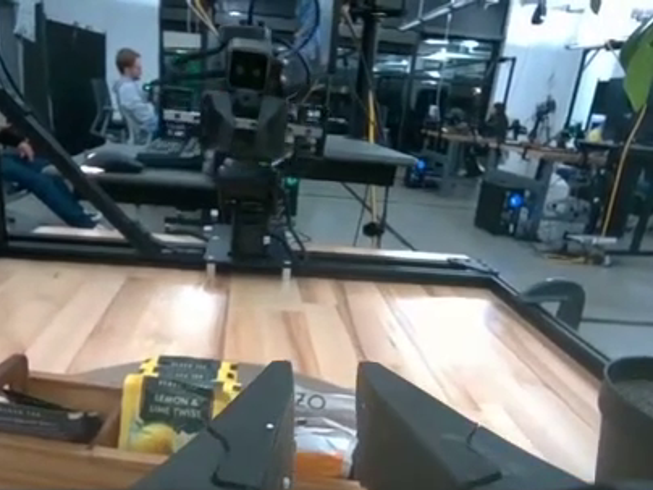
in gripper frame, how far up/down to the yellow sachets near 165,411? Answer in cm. Move 11.7 cm down.
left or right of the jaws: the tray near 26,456 Looks like left.
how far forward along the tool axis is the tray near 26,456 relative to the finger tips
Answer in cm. 14.6 cm or so.
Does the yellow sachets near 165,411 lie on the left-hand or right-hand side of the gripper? It's left for the yellow sachets near 165,411.
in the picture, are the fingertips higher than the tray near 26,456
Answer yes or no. Yes.
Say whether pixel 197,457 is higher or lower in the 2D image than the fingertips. In the 2D image, pixel 197,457 appears lower than the fingertips.
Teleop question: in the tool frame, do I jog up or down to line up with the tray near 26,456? Move the gripper down.
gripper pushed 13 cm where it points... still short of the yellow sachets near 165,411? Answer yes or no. yes
